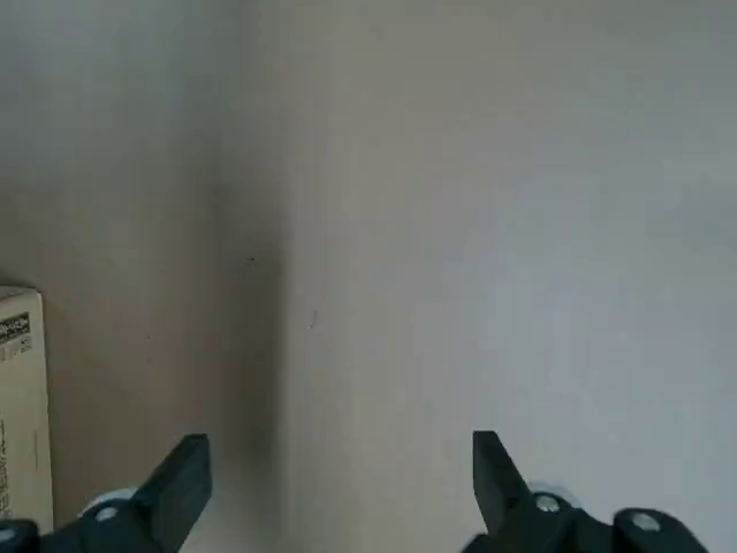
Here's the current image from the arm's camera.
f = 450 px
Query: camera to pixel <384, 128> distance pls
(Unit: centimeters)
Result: 47.9 cm.
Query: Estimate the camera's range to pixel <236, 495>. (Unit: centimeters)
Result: 55.8 cm.
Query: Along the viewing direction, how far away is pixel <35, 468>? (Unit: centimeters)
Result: 50.0 cm.
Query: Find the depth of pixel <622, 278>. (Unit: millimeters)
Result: 519 mm.
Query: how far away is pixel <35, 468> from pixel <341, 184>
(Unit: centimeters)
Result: 47.0 cm.
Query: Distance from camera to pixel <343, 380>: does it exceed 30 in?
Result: No.
